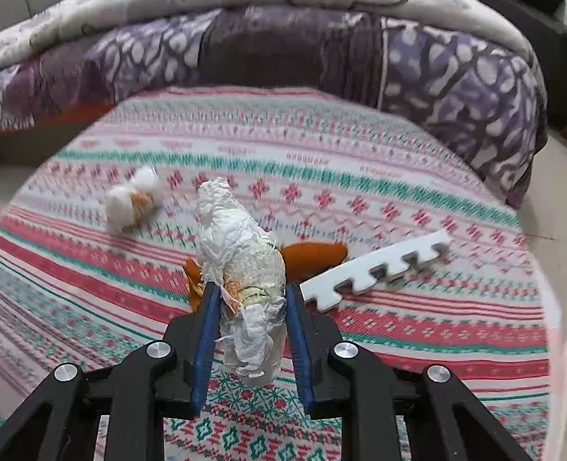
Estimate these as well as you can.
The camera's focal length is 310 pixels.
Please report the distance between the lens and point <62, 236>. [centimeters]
Approximately 25.3 centimeters
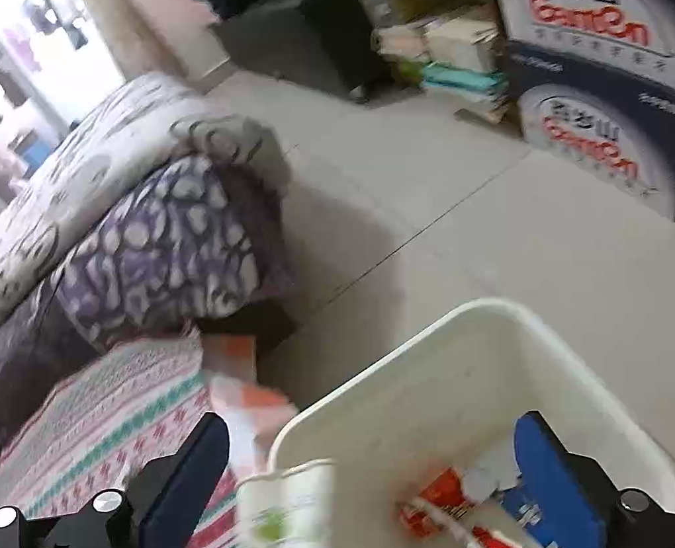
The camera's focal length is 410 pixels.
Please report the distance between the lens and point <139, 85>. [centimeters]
Approximately 116.4 centimeters
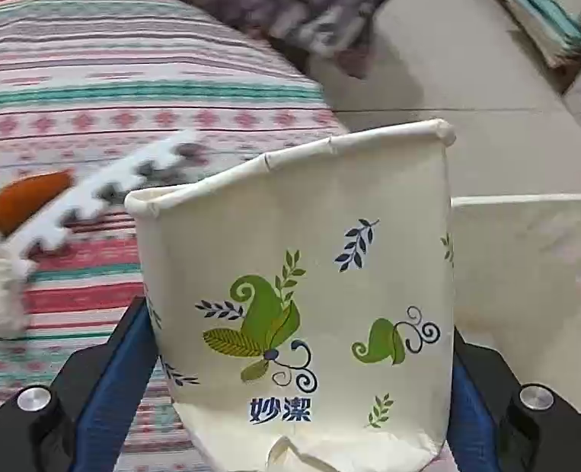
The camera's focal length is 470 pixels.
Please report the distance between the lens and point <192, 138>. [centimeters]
Approximately 28.8 centimeters
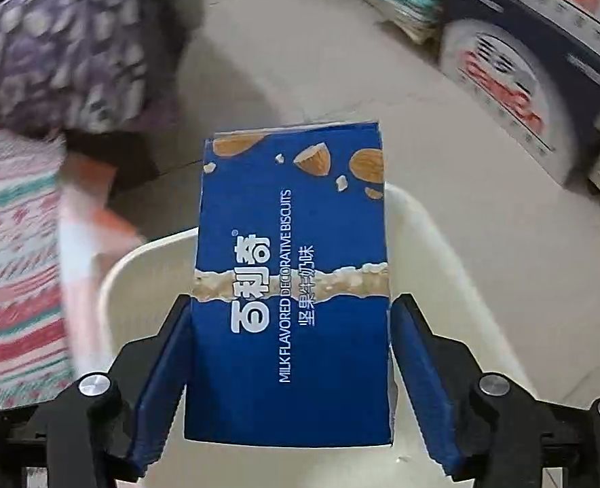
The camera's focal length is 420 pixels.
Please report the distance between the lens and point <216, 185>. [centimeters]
Approximately 11.9 centimeters
